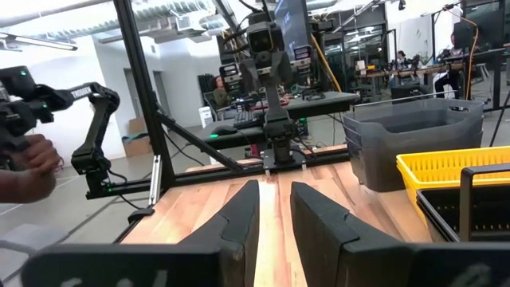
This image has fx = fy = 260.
Operator: So is the yellow basket at x=429, y=170 left of the fingers, or right of them?
[a] right
[b] left
Robot: [a] right
Operator: What is the distance that the fingertips are from the black basket at x=468, y=210?
[a] 0.092 metres
[b] 0.158 metres
[c] 0.053 metres
[d] 0.031 metres
Robot: [b] 0.158 metres
Operator: The yellow basket at x=429, y=170 — how far ahead of the fingertips along the approach axis?
[a] 0.133 metres
[b] 0.261 metres
Robot: [b] 0.261 metres
